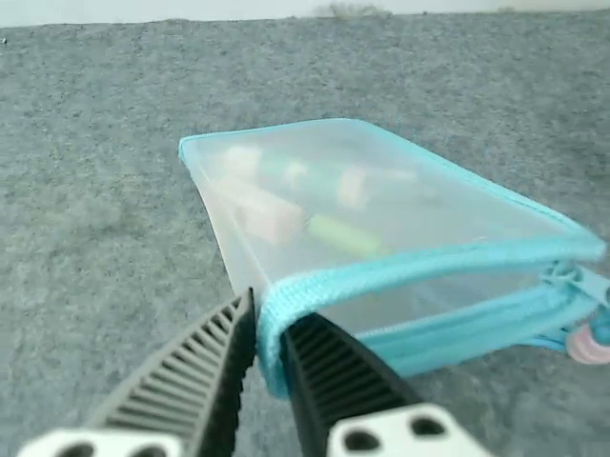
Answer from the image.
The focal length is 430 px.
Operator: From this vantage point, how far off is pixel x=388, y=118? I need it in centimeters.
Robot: Somewhere near 28.0 cm.
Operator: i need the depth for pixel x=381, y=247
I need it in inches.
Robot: Maybe 7.7 in.
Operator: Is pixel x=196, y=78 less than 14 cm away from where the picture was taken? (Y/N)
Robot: N
